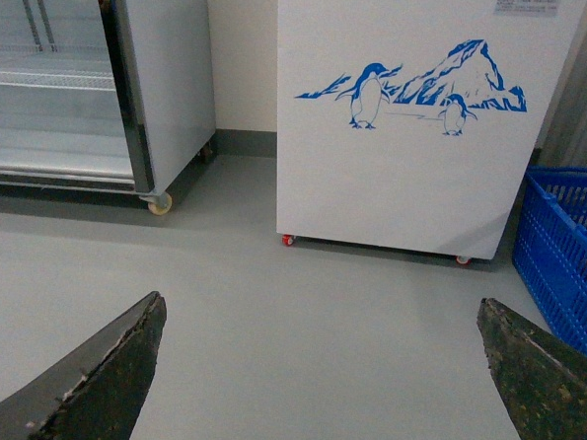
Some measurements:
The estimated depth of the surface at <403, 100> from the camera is 0.739 meters.
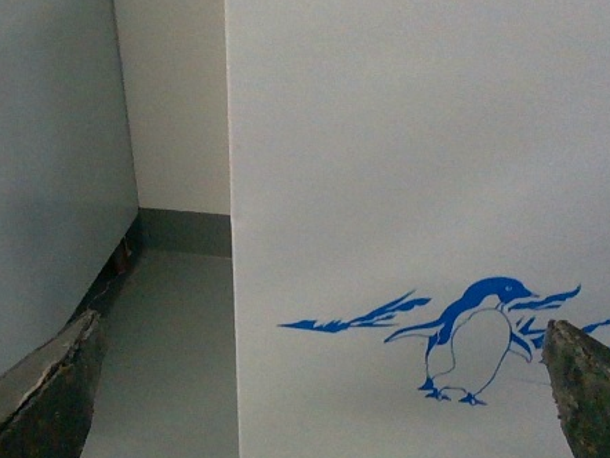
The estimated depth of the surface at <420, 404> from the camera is 0.458 meters.
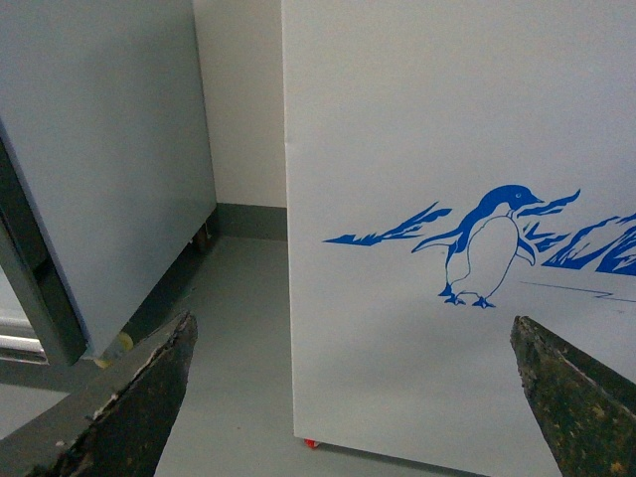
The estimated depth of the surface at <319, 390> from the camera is 0.511 meters.
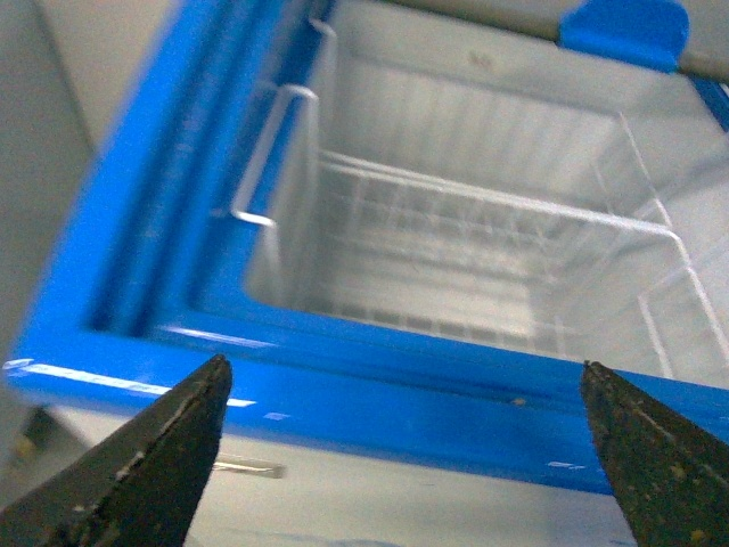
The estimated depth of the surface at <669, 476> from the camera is 0.075 meters.
